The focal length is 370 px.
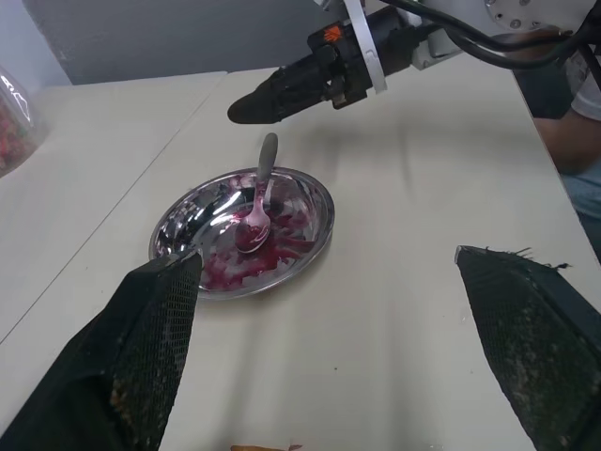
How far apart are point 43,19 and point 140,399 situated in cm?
88.6

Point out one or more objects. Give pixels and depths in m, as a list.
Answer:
- spoon [260, 194]: 0.314 m
- jam-smeared steel dish [315, 230]: 0.273 m

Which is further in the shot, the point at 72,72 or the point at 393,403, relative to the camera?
the point at 72,72

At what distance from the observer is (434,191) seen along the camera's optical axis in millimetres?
302

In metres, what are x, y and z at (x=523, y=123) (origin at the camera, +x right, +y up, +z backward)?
(0.210, 0.099, -0.352)

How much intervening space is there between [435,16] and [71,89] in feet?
2.271

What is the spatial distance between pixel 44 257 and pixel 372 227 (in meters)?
0.287

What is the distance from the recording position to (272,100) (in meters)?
0.262

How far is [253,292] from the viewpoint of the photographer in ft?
0.762

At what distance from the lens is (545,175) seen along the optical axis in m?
0.295

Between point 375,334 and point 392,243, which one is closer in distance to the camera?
point 375,334

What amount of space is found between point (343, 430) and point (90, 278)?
0.230 m

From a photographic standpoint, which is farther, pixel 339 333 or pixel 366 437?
pixel 339 333

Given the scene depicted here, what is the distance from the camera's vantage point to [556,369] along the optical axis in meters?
0.064

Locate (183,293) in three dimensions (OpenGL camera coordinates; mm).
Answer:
(-27, -15, -86)

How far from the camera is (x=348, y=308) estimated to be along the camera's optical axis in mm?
236

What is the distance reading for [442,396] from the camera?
188 mm

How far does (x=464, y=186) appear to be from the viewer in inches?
11.83
